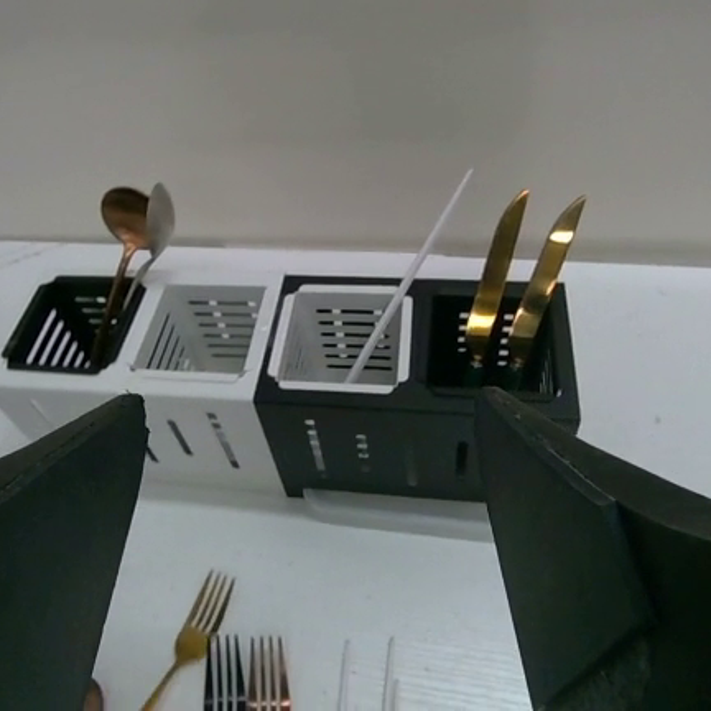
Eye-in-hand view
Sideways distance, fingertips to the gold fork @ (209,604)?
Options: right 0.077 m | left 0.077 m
left 0.077 m
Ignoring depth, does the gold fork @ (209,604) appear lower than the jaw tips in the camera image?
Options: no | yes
yes
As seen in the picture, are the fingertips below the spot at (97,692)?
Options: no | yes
no
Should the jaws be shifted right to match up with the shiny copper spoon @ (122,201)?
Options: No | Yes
No
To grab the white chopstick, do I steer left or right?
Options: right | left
right
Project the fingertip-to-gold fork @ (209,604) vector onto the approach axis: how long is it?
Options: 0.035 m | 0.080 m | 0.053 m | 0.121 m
0.053 m
